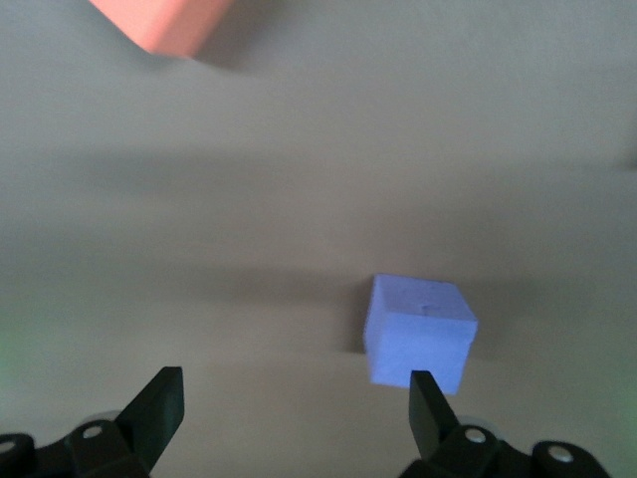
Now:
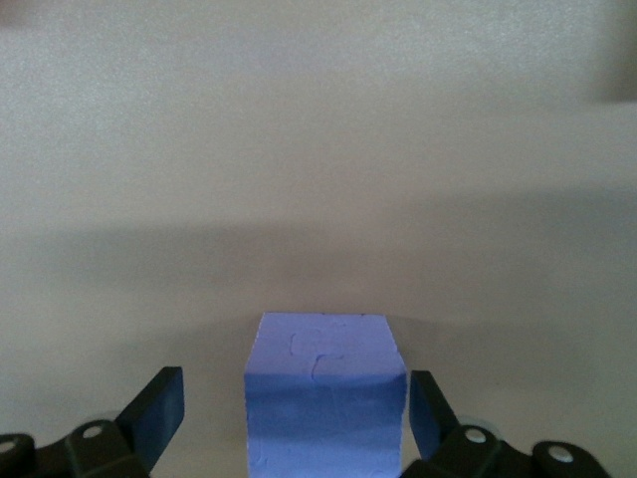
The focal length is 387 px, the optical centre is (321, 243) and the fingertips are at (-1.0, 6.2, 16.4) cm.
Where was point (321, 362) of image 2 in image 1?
[426, 310]
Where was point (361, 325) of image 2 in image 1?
[442, 289]
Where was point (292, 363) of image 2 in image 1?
[408, 308]
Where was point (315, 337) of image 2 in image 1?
[419, 295]
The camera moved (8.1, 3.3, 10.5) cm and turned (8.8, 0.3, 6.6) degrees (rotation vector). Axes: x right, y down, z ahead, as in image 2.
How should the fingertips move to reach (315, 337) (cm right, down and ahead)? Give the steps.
Same point in image 1: (419, 295)
Lens distortion: small
With the camera's turn undone = (419, 295) rotated by (-8.8, -0.3, -6.6) degrees = (429, 345)
Parallax in x = 429 - 315 = 114 px
Pixels from centre = 429 - 321 = 108 px
Depth = (focal length · move right - pixels from centre · move ahead) / parallax = (387 · 8.1 - 108 · 10.5) / 114 = (3134.7 - 1134) / 114 = 2000.7 / 114 = 17.6 cm
Right of the camera = (x - centre x) · depth / focal length = (315 - 321) · 17.6 / 387 = -0.3 cm
Down from the camera = (y - centre y) · depth / focal length = (337 - 243) · 17.6 / 387 = 4.3 cm
From the fingertips = (right, down, depth) - fingertips = (-0.3, 4.3, 17.6) - (-1.0, 6.2, 16.4) = (0.7, -1.9, 1.2) cm
Would the fingertips close on that exact spot? no
